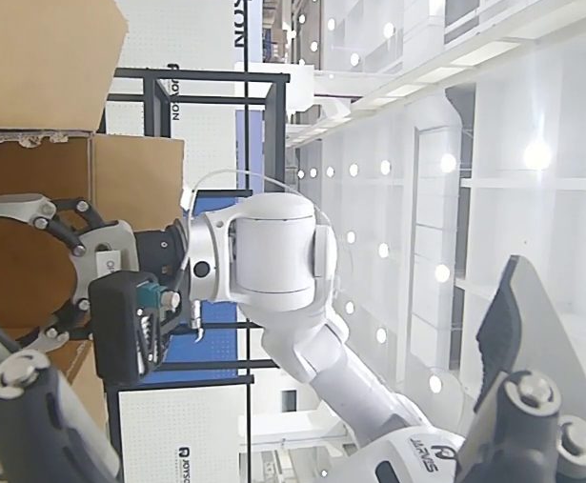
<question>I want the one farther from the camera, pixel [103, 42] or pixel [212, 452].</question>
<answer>pixel [212, 452]</answer>
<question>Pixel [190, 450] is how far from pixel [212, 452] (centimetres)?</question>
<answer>18 cm</answer>
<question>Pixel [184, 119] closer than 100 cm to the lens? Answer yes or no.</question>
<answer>no</answer>
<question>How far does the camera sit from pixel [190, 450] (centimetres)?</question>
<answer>349 cm</answer>
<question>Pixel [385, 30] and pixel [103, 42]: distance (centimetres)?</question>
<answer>689 cm</answer>
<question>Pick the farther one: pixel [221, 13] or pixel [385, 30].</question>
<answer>pixel [385, 30]</answer>
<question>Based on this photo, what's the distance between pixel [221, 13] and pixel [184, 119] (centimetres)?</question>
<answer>75 cm</answer>
